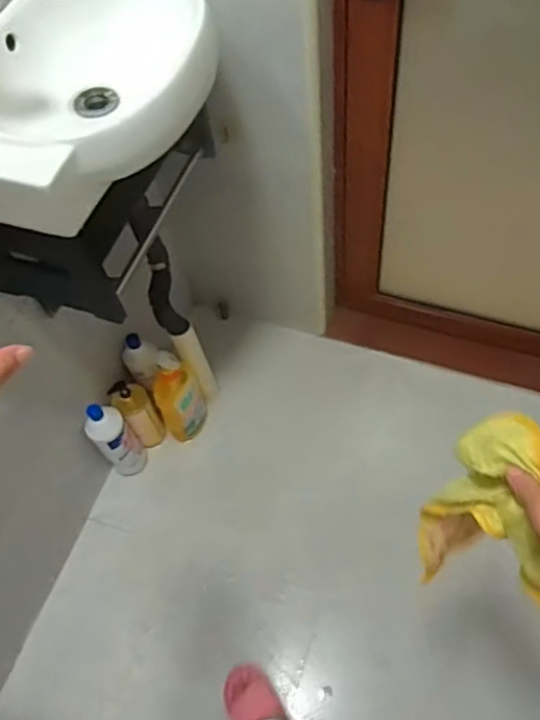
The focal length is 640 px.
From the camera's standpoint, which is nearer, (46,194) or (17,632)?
(46,194)

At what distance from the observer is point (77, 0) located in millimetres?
885

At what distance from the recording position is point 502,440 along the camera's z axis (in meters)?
0.512

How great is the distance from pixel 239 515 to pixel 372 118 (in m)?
0.848

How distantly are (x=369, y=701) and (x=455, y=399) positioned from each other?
2.222 ft

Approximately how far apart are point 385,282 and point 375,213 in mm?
249

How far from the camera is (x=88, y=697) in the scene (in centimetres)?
122.9

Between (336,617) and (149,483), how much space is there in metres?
0.496

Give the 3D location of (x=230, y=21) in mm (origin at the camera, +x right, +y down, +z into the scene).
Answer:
(-55, -505, 952)

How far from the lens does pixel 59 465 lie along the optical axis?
4.434 ft

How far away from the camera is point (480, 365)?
164.4 centimetres

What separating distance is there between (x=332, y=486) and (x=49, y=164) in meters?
0.912

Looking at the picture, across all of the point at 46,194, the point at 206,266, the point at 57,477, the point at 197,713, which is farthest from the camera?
the point at 206,266

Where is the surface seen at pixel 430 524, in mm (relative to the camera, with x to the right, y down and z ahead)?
(170, 173, 657)

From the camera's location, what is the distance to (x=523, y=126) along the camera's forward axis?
1.152m

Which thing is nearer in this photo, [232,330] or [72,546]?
[72,546]

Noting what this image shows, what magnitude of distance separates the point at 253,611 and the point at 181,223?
34.75 inches

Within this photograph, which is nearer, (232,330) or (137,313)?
(137,313)

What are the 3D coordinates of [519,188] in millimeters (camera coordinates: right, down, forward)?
(503, -345, 1233)

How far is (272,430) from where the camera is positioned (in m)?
1.468

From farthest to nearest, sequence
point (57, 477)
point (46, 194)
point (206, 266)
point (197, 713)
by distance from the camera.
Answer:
point (206, 266) > point (57, 477) > point (197, 713) > point (46, 194)

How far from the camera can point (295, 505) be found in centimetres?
137.6

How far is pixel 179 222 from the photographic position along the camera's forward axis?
153.7cm
